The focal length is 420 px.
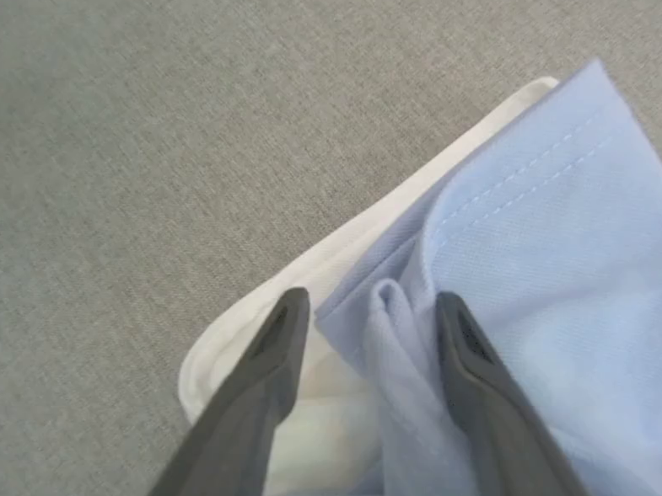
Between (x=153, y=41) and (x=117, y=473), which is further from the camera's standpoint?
(x=153, y=41)

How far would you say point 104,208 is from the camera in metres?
0.161

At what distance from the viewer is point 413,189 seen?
155 millimetres

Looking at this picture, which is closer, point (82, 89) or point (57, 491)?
point (57, 491)

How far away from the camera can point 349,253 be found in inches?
5.85

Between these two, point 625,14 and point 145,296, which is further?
point 625,14

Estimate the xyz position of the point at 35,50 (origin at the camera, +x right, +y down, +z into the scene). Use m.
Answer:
(-0.124, -0.083, 0.181)

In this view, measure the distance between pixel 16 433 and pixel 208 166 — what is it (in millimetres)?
115

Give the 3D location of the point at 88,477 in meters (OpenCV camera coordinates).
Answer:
(-0.081, 0.076, 0.138)

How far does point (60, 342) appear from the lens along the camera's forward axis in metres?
0.150

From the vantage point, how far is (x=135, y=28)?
0.181m

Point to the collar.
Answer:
(254,358)

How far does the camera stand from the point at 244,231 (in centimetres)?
15.5

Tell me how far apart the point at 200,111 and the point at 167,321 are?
0.270 feet

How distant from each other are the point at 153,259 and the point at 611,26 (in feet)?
0.709

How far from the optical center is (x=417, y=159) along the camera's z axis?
0.521 feet

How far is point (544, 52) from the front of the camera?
0.173 metres

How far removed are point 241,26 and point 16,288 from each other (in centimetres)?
13.5
